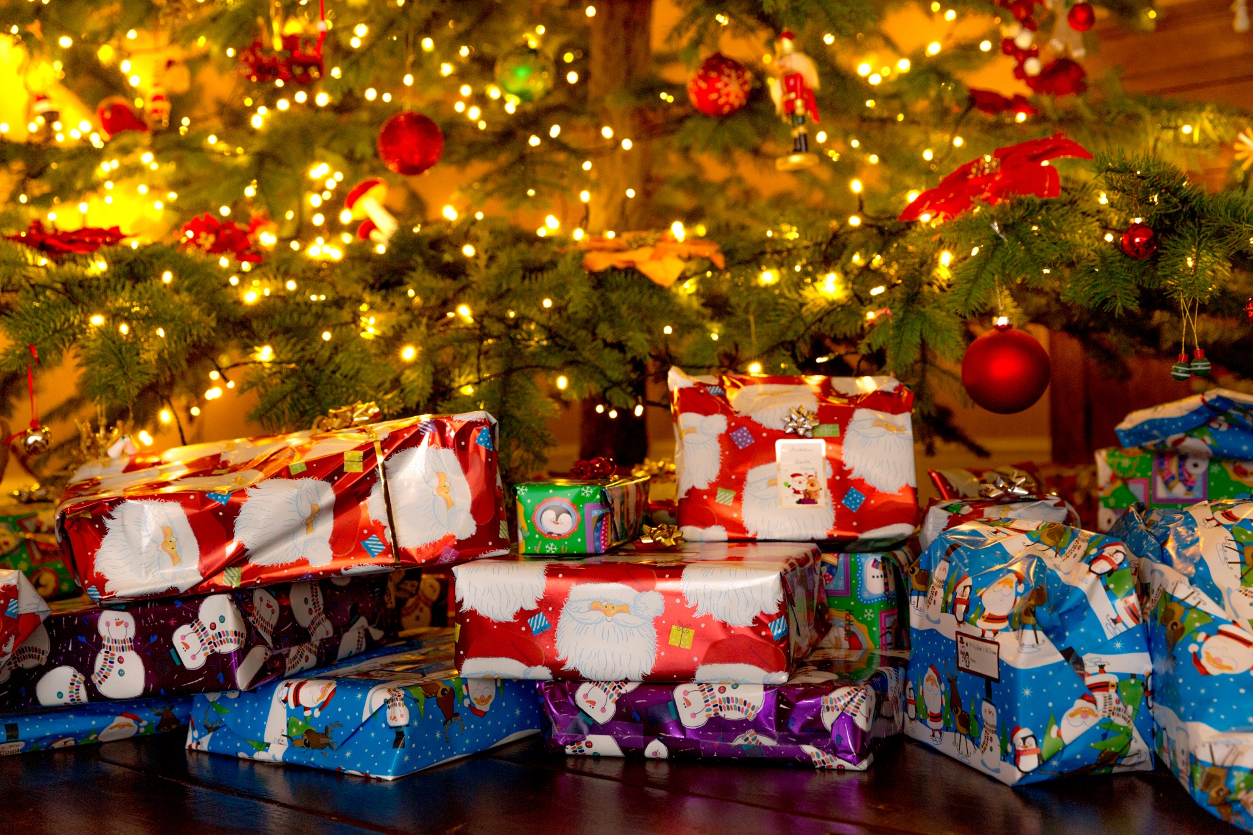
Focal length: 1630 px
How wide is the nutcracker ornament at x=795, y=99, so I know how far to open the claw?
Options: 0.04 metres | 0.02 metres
0.04 metres
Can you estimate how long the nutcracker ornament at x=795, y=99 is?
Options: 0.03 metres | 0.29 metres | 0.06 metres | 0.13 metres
0.13 metres
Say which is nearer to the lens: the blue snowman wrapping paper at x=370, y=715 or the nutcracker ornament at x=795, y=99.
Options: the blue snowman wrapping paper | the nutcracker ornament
the blue snowman wrapping paper
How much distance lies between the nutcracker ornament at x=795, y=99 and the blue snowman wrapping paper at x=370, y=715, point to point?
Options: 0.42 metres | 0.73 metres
0.73 metres
